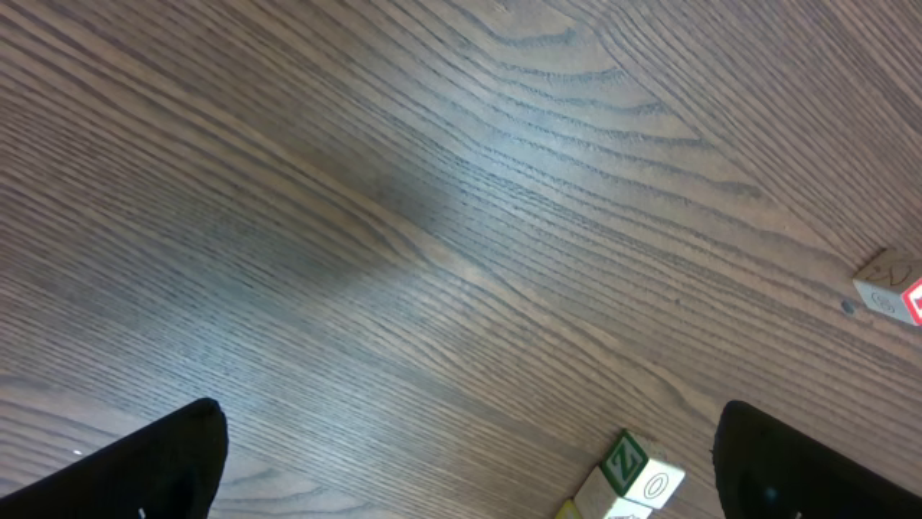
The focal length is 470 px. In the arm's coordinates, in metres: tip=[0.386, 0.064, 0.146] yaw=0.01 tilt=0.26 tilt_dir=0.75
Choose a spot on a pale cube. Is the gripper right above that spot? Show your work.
Pale cube: pixel (656, 488)
Where the gripper would land: (403, 244)
Gap right in the picture ≈ 0.146 m
Gap up in the picture ≈ -0.151 m
Picture right, in the arm's axes = (cos(yaw), sin(yaw)) = (cos(0.01), sin(0.01)) = (1.000, 0.010)
Picture up, in the arm's axes = (-sin(yaw), cos(yaw)) = (-0.010, 1.000)
Move = gap right × picture right + gap up × picture up = 0.146 × (1.000, 0.010) + (-0.151) × (-0.010, 1.000) = (0.148, -0.150) m
Target = tip + move = (0.386, 0.064) + (0.148, -0.150) = (0.534, -0.086) m
Length of the move = √(0.148² + (-0.150)²) = 0.211 m
Lined up (within 0.02 m)? 0.211 ≥ 0.02, so no
